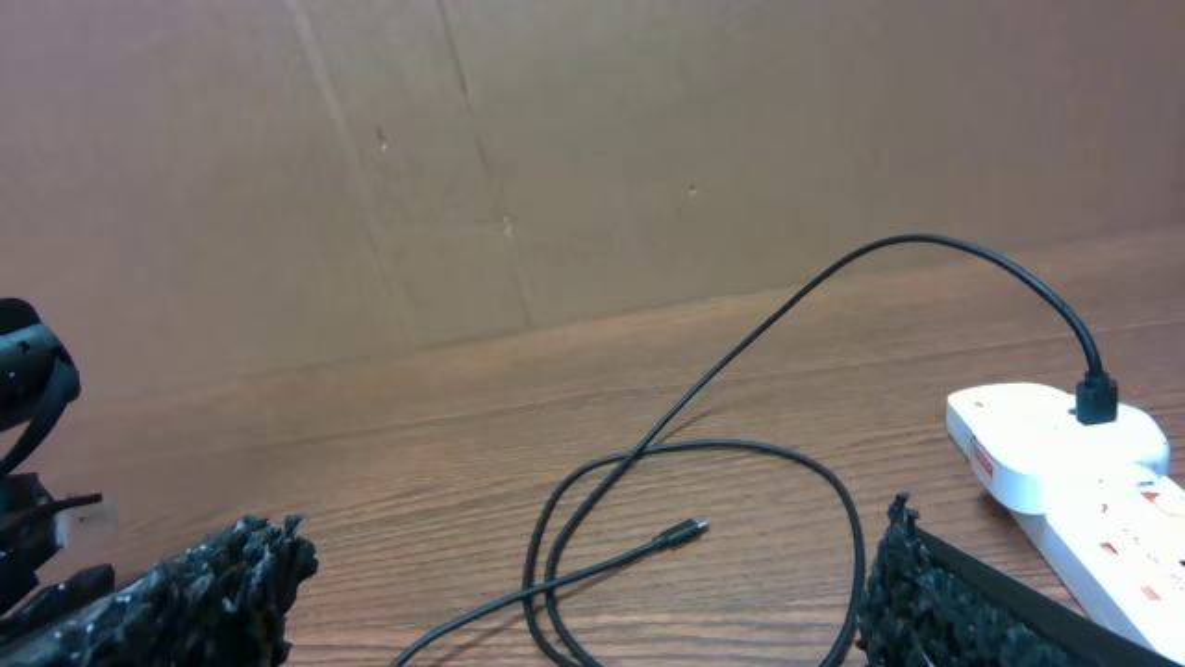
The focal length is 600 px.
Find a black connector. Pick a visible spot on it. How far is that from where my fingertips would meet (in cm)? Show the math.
Where the fingertips would meet: at (585, 551), depth ≈ 9.5 cm
Black connector: at (1097, 404), depth ≈ 26.0 cm
Forward = object depth - fingertip depth = 26.0 - 9.5 = 16.5 cm
Right of the fingertips ≈ 22.3 cm
Down from the fingertips ≈ -0.3 cm
Distance = √(forward² + right² + down²) = √(16.5² + 22.3² + (-0.3)²) = 27.7 cm
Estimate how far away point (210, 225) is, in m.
0.66
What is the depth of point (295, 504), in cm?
46.4
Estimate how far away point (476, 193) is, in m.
0.61
